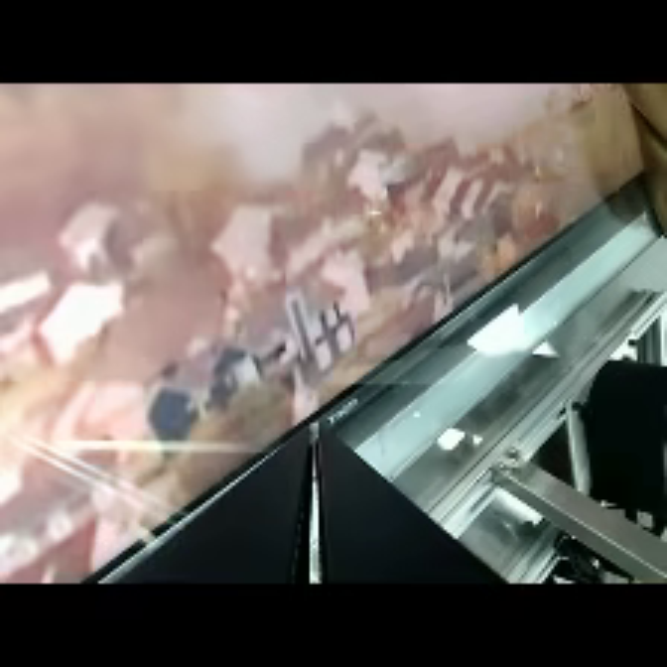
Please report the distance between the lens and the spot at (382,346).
52.5 centimeters
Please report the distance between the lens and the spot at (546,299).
63.7 centimeters
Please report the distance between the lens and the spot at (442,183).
54.8 centimeters
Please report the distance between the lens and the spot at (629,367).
67.1 centimeters
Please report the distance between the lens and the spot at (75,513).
36.9 centimeters
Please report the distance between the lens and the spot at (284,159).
43.1 centimeters
